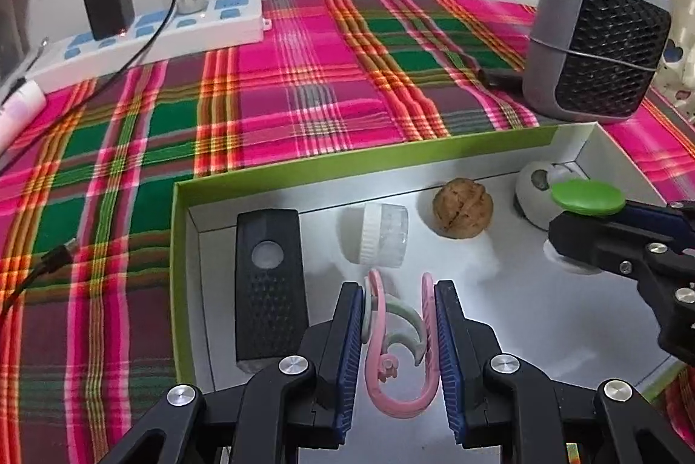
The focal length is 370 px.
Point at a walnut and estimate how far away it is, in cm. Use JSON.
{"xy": [462, 205], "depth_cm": 16.8}
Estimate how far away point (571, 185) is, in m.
0.145
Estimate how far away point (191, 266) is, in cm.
13.7
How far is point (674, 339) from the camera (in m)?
0.079
